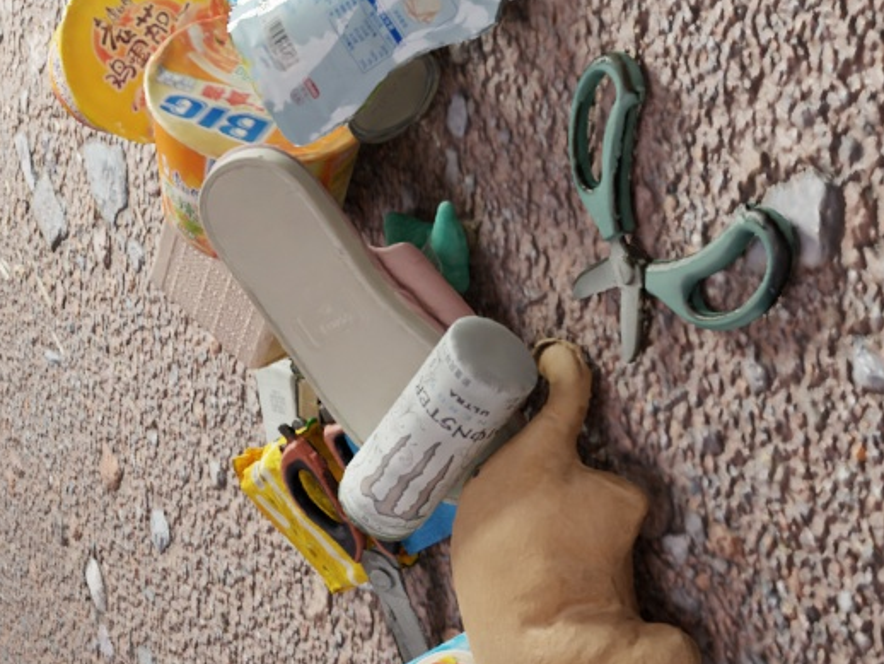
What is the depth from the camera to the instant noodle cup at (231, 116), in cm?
103.5
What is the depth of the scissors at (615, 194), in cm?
80.6
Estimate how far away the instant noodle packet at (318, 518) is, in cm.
111.6
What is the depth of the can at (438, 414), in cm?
91.0
